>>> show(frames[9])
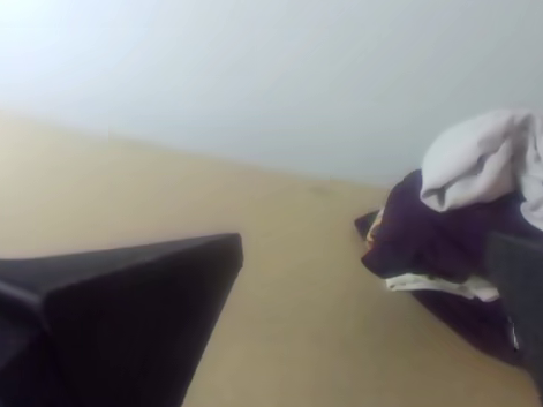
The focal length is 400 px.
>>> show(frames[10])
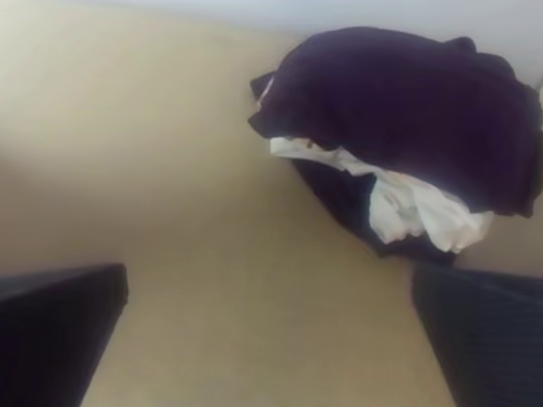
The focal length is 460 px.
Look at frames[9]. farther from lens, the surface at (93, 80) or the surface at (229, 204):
the surface at (93, 80)
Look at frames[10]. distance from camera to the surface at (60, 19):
23 inches
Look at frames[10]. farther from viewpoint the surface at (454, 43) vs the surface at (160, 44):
the surface at (160, 44)
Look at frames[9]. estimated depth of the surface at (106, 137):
25 inches
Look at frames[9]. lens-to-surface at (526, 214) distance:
9 inches
